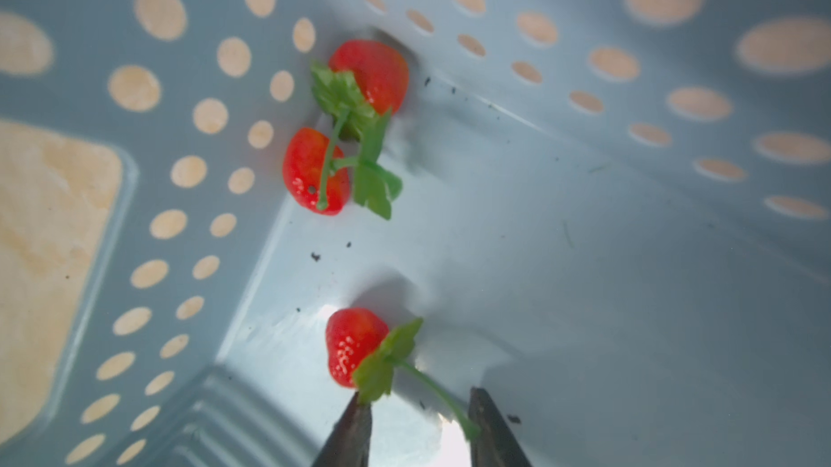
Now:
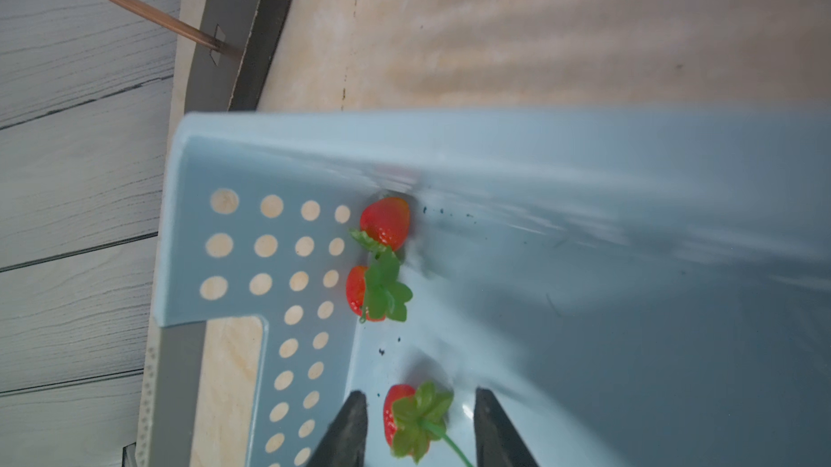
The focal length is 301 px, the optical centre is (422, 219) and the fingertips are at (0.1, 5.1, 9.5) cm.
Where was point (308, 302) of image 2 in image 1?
[218, 158]
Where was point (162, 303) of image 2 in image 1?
out of view
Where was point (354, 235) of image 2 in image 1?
[323, 75]
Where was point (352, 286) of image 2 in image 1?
[302, 155]
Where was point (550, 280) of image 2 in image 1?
[574, 208]
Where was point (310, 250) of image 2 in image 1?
[242, 70]
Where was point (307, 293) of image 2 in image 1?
[219, 143]
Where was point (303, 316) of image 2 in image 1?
[205, 179]
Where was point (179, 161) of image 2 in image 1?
out of view
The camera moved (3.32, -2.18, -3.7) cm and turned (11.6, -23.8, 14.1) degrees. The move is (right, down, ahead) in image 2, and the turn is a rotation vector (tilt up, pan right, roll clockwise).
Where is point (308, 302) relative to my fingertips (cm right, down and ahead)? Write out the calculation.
Match in image 1: (218, 158)
Lens distortion: small
With the camera's turn undone = (218, 158) rotated by (-11.6, 23.8, -14.1) degrees = (367, 254)
Parallax in x = 367 - 308 = 59 px
Pixels from centre = 367 - 422 = -55 px
Depth = (focal length * move right - pixels from centre * move ahead) / parallax = (301 * 3.32 - (-55) * (-3.7)) / 59 = (999.32 - 203.5) / 59 = 795.82 / 59 = 13.5 cm
Right of the camera: about -5.1 cm
Down from the camera: about 3.5 cm
From the fingertips = (right, down, depth) - fingertips = (-5.1, 3.5, 13.5) - (0.1, 5.1, 9.5) = (-5.2, -1.6, 4.0) cm
Between the fingers? no
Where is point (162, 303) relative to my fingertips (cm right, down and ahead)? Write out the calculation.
Match in image 1: out of view, so can't triangulate
Depth by eye: about 9.4 cm
Right of the camera: about -8.1 cm
Down from the camera: about 2.4 cm
From the fingertips = (right, down, depth) - fingertips = (-8.1, 2.4, 9.4) - (0.1, 5.1, 9.5) = (-8.2, -2.7, -0.1) cm
Between the fingers? no
